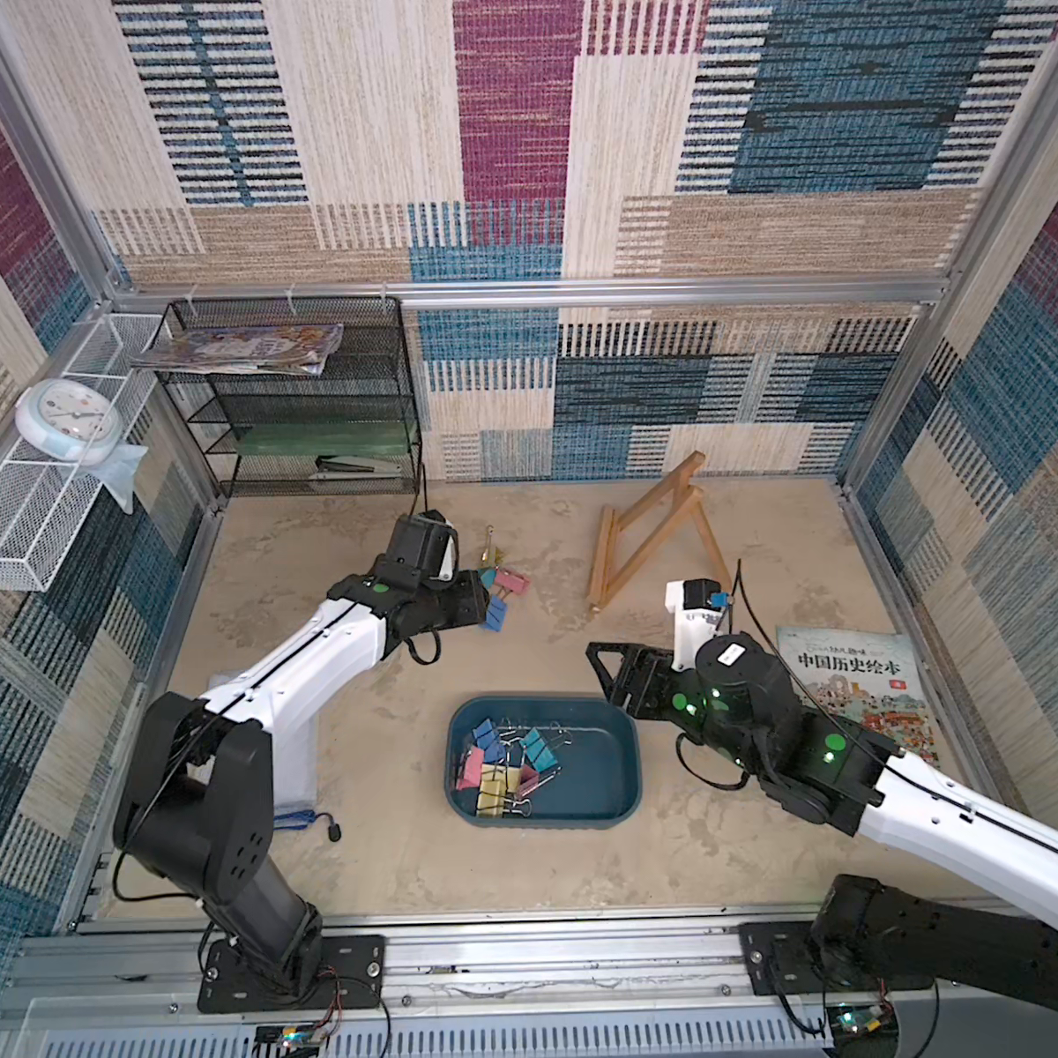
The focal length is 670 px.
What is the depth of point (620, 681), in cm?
65.2
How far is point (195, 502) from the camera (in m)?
1.22
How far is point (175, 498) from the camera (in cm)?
114.9
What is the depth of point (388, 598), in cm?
64.5
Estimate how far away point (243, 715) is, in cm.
48.5
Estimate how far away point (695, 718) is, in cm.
61.4
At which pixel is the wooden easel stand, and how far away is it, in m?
(601, 584), 1.026 m
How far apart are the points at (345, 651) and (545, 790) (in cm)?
41.2
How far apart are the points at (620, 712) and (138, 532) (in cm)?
77.0
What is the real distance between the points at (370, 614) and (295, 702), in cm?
12.2
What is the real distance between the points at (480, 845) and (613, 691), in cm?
32.9
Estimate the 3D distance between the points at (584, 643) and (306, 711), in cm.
55.7
